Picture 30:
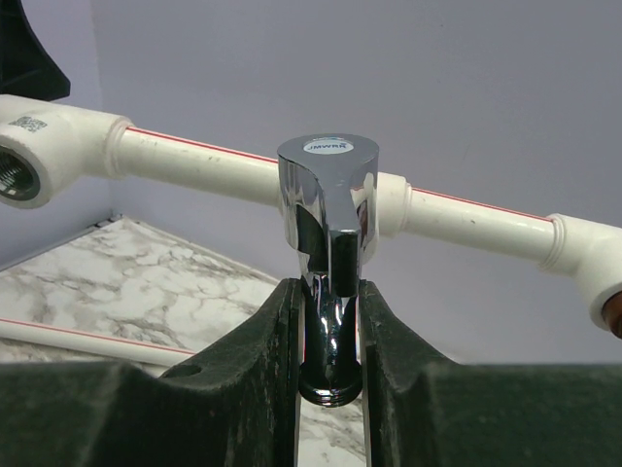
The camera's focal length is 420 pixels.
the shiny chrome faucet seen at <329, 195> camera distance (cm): 11.0
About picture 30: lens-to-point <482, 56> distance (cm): 48.0
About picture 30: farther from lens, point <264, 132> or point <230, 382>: point <264, 132>
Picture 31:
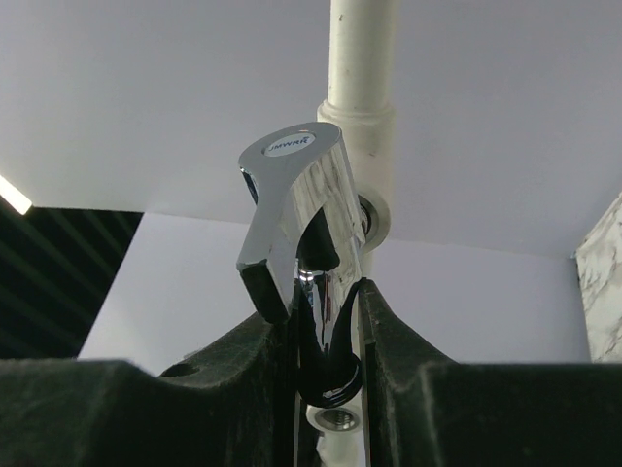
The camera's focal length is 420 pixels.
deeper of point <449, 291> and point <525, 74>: point <449, 291>
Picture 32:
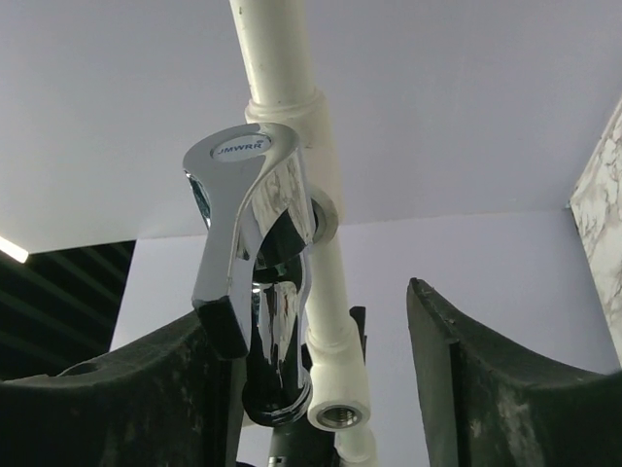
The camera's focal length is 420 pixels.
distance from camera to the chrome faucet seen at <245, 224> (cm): 8.5
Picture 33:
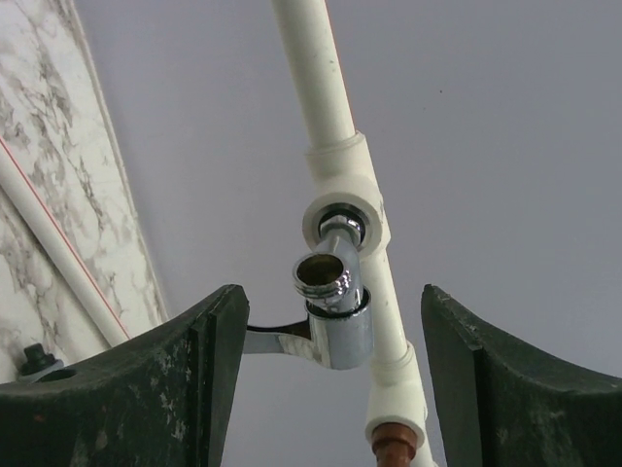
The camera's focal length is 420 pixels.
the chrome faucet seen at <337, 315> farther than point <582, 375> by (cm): 10.5
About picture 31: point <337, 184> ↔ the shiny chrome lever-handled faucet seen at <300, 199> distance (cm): 2.0
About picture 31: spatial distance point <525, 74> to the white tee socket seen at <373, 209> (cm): 47.4
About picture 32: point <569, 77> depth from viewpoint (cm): 55.7
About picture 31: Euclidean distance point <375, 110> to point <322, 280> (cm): 7.8
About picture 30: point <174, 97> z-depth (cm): 73.0
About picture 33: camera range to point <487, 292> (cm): 60.0
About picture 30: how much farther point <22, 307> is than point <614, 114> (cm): 19.8
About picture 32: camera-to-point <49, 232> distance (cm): 96.2
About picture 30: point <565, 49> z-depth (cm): 43.7
